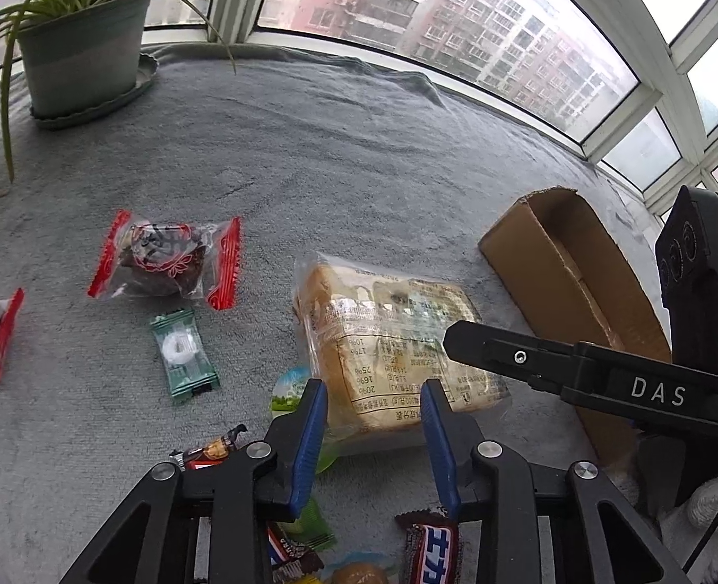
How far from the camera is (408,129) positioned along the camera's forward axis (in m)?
0.34

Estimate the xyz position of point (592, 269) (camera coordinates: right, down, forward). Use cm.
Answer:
(27.9, -2.9, 31.9)

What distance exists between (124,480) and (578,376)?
19.3 centimetres

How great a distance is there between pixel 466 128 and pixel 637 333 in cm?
36.3

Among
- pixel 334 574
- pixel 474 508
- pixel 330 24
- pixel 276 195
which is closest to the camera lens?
pixel 474 508

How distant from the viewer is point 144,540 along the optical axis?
0.136ft

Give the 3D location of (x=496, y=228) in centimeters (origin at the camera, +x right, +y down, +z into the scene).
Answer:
(11.3, -5.4, 25.1)

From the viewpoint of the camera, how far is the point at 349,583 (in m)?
0.11

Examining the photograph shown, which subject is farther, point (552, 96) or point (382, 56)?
point (552, 96)

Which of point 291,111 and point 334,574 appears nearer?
point 334,574

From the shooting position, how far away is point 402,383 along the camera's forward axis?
13.1 centimetres

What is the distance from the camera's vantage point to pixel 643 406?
67 millimetres

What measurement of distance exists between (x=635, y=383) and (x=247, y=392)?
0.540 ft

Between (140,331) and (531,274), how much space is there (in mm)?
269

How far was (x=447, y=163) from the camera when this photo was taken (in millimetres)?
333

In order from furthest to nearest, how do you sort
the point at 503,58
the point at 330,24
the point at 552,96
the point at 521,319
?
the point at 552,96
the point at 503,58
the point at 330,24
the point at 521,319

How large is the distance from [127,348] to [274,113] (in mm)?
243

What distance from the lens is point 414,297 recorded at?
16.7 cm

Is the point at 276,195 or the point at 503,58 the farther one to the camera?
the point at 503,58

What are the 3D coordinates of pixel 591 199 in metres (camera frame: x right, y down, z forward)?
(0.478, -0.198, 0.532)

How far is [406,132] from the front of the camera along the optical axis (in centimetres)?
33.9

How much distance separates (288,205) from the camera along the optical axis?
0.22m

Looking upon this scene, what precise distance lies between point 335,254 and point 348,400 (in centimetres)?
11.5
